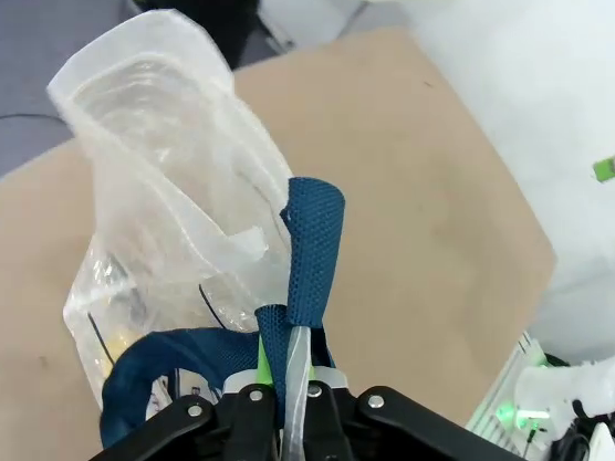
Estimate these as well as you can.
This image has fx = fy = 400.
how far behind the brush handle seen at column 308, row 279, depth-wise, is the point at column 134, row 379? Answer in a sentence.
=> I don't see any brush handle in this image.
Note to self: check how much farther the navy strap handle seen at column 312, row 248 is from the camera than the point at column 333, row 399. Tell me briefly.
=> 2.1 cm farther.
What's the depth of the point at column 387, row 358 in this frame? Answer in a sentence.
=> Its depth is about 47.0 cm.
